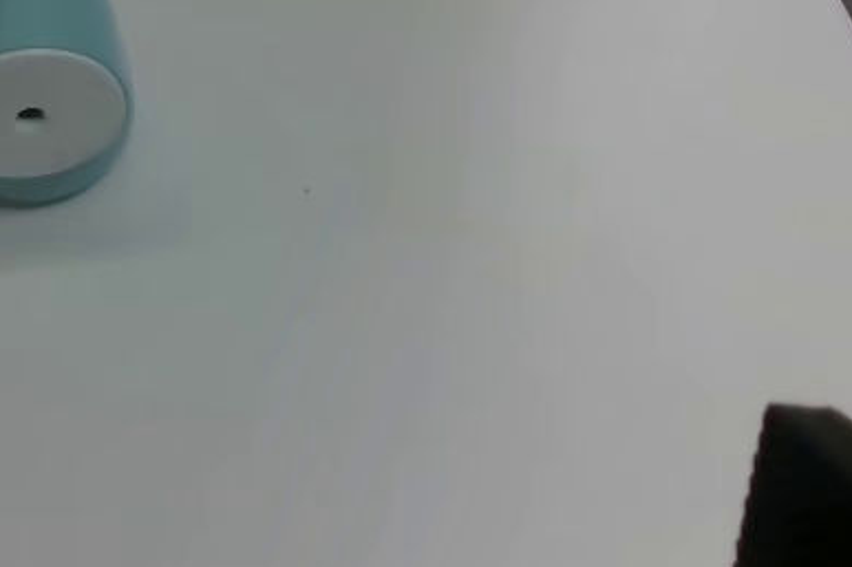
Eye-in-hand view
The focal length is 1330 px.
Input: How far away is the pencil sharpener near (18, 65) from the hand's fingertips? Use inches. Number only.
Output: 11.1
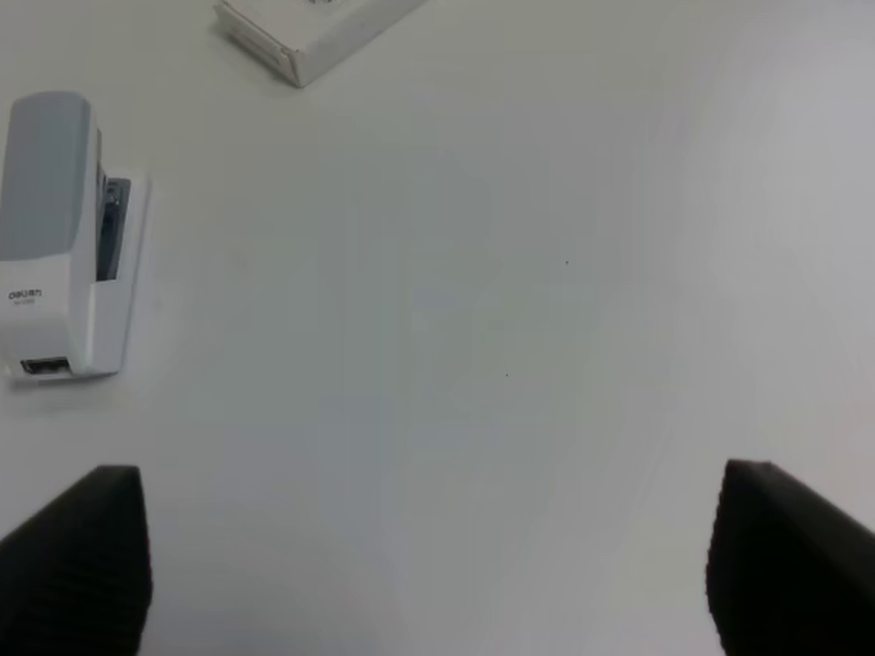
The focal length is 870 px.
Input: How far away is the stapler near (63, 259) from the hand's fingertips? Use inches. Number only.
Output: 12.3
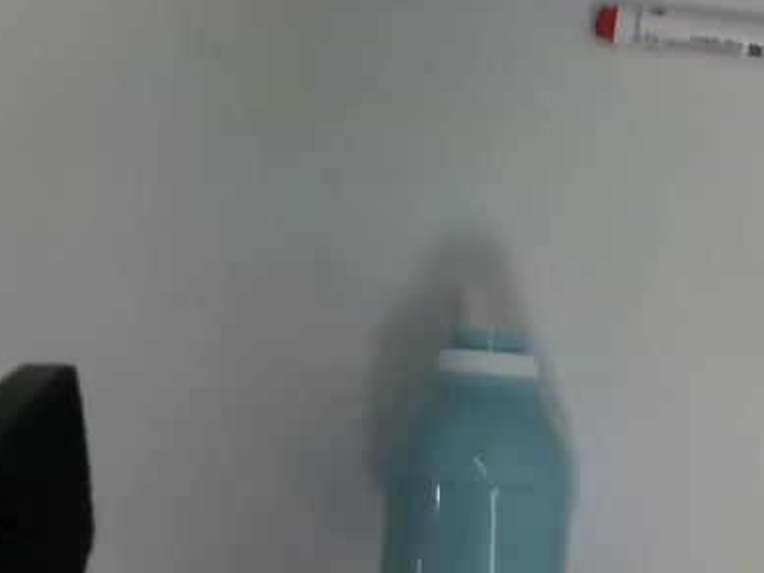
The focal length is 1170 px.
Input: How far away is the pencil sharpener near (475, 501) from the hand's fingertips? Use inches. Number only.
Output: 10.1
